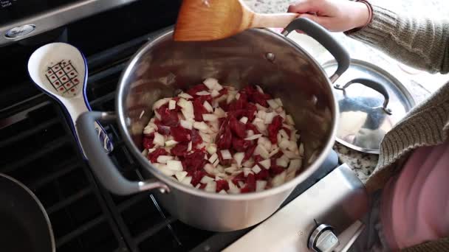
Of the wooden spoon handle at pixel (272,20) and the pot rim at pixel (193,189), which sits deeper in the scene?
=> I think the wooden spoon handle.
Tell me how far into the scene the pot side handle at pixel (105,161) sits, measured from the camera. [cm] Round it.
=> 47 cm from the camera.
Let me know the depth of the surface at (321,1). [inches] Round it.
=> The depth is 25 in.
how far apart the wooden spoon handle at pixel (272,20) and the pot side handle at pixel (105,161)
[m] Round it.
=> Best guess: 0.28 m.
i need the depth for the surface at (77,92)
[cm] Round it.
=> Around 61 cm.
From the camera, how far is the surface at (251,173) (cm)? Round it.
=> Looks like 61 cm.
